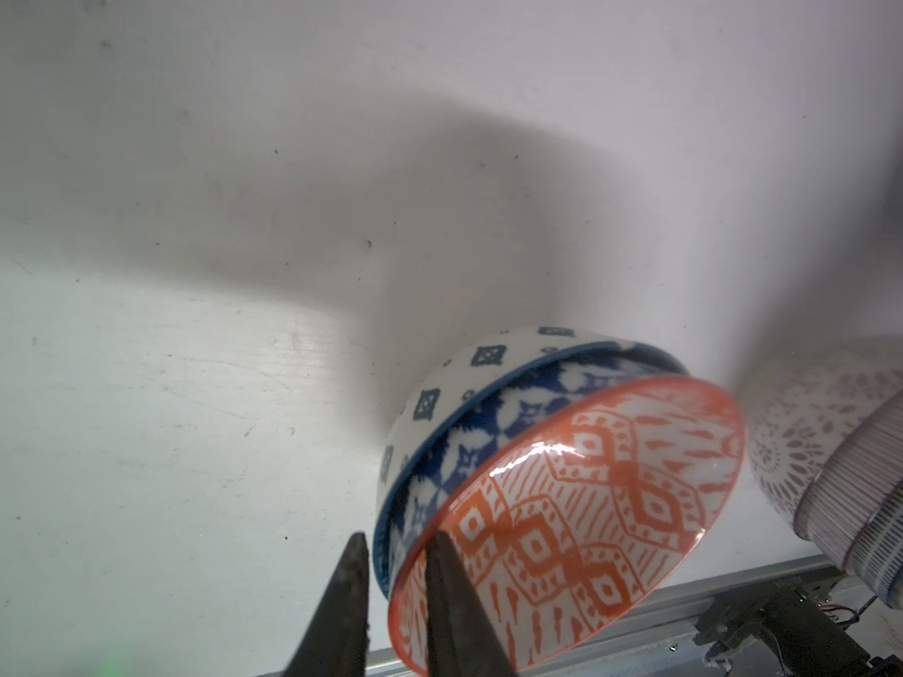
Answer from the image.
The distance separating the orange geometric bowl at pixel (594, 504) from the fingertips is 99 mm.
Straight-line range from the fingertips to the blue-patterned bowl at pixel (424, 489): 17 mm.
The lateral move that lines the hand up with the rose-patterned bowl at pixel (823, 398) is 196 mm to the right.
Looking through the camera, the rose-patterned bowl at pixel (823, 398) is about 176 mm away.
